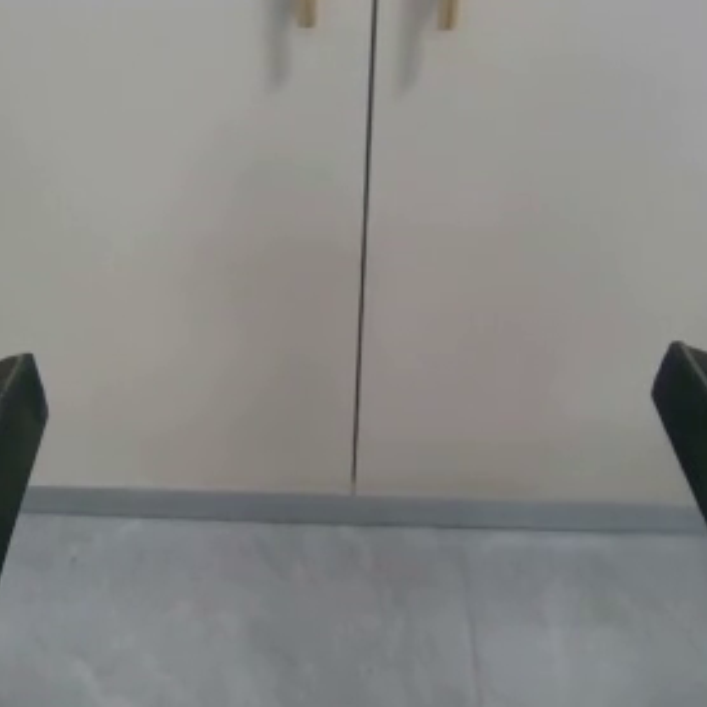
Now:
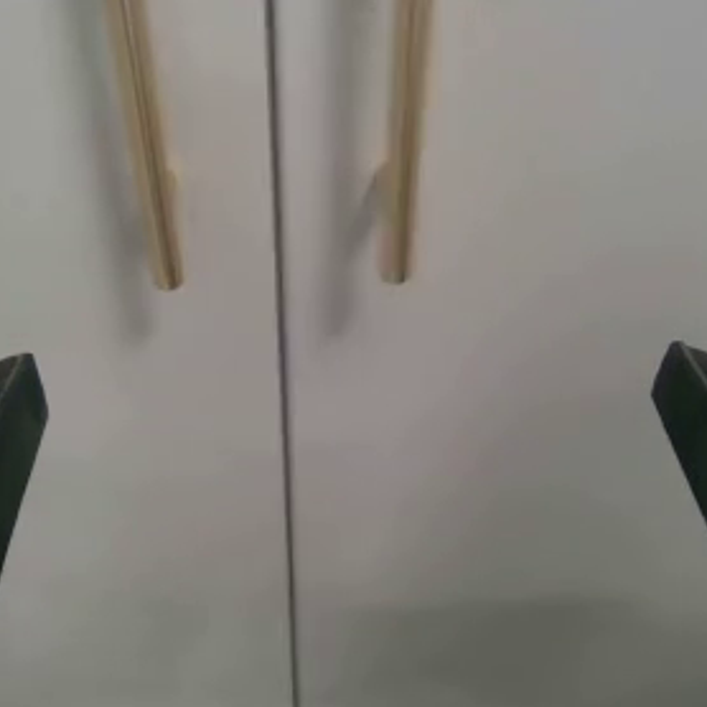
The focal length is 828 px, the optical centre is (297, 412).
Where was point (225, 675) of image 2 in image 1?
[306, 391]
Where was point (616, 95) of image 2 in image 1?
out of view
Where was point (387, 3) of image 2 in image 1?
out of view
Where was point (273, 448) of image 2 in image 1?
[359, 171]
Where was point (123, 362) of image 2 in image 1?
[274, 91]
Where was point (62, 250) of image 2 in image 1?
[250, 6]
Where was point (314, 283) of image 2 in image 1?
[394, 39]
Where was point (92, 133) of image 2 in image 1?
out of view
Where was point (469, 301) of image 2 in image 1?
[488, 59]
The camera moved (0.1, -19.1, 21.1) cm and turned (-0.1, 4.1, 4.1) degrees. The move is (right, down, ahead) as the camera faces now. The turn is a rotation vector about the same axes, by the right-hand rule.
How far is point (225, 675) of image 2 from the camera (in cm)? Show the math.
Same point in image 1: (306, 391)
Lens distortion: small
Corrected for the turn = (306, 391) rotated by (0.1, -4.1, -4.1) degrees = (245, 391)
Disparity in y = 391 − 675 = -284 px
Pixels from centre = 391 − 412 = -21 px
Depth = (focal length × move down − pixels from centre × move ahead) / disparity = (828 × (-19.1) − (-21) × 21.1) / (-284) = (-15814.8 − (-443.1)) / (-284) = -15371.7 / (-284) = 54.1 cm
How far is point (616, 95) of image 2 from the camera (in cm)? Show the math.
Same point in image 1: out of view, so can't triangulate
Depth ≈ 26.7 cm
